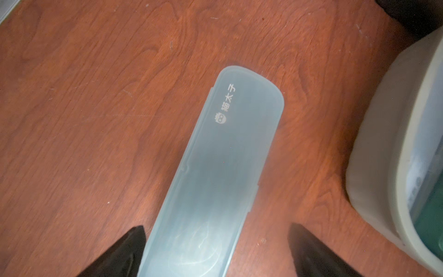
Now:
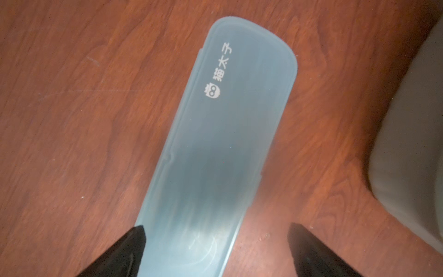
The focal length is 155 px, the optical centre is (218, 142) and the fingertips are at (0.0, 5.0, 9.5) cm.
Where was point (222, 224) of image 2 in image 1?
[226, 227]
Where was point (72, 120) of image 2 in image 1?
[107, 138]
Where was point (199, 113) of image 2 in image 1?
[210, 135]
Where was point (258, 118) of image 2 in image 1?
[255, 139]
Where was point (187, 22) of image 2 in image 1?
[200, 67]
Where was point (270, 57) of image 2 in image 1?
[263, 94]
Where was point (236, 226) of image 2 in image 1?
[237, 229]
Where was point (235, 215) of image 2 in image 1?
[237, 218]
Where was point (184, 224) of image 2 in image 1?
[194, 226]
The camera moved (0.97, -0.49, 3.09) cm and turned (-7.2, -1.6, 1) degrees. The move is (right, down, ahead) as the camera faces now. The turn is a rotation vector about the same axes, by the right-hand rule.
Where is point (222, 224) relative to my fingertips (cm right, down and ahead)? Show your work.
Match in image 1: (226, 227)
Lens distortion: small
Without the rotation = (226, 227) rotated by (7.2, 1.6, -1) degrees = (231, 203)
Parallax in y = 203 - 224 = -21 px
Pixels from centre = 203 - 142 = 61 px
Depth = (focal length × move down - pixels from centre × move ahead) / parallax = (155 × (-0.49) - 61 × 3.09) / (-21) = (-75.95 - 188.49) / (-21) = -264.44 / (-21) = 12.6 cm
Right of the camera ≈ 0.3 cm
Down from the camera ≈ 6.3 cm
From the fingertips = (right, down, depth) - fingertips = (0.3, 6.3, 12.6) - (0.0, 5.0, 9.5) = (0.3, 1.3, 3.1) cm
Would closing now pinch that exact spot? no
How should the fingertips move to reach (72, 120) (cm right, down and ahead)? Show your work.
Match in image 1: (107, 138)
Lens distortion: small
Without the rotation = (107, 138) rotated by (7.2, 1.6, -1) degrees = (112, 121)
Parallax in x = 112 - 72 = 40 px
Pixels from centre = 112 - 218 = -106 px
Depth = (focal length × move right - pixels from centre × move ahead) / parallax = (155 × 0.97 - (-106) × 3.09) / 40 = (150.35 - (-327.54)) / 40 = 477.89 / 40 = 11.9 cm
Right of the camera = (x - centre x) × depth / focal length = (72 - 218) × 11.9 / 155 = -11.2 cm
Down from the camera = (y - centre y) × depth / focal length = (120 - 142) × 11.9 / 155 = -1.7 cm
From the fingertips = (right, down, depth) - fingertips = (-11.2, -1.7, 11.9) - (0.0, 5.0, 9.5) = (-11.2, -6.7, 2.4) cm
Would closing now pinch that exact spot? no
